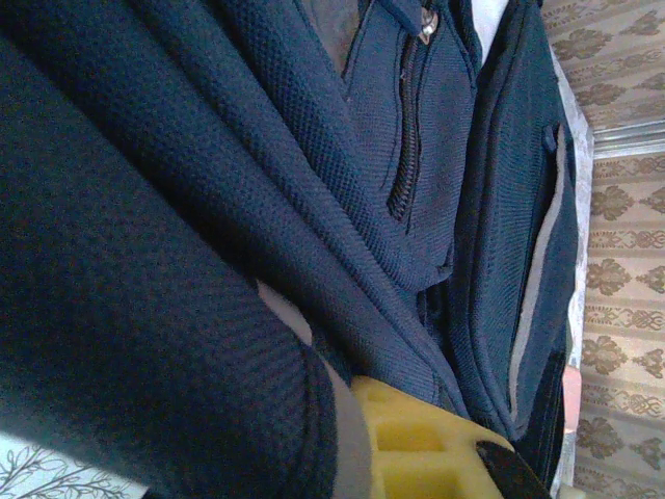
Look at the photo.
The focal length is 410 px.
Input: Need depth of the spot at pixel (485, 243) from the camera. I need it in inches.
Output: Somewhere near 8.6 inches.
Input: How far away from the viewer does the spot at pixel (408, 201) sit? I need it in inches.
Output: The spot at pixel (408, 201) sits about 7.4 inches away.
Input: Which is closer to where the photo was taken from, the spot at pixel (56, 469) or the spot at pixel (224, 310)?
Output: The spot at pixel (224, 310) sits closer.
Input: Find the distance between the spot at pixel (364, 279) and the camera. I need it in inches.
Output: Somewhere near 4.9 inches.
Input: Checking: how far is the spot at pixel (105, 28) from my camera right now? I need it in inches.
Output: Maybe 3.1 inches.
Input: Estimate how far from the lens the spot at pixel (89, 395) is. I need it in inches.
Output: Roughly 2.1 inches.
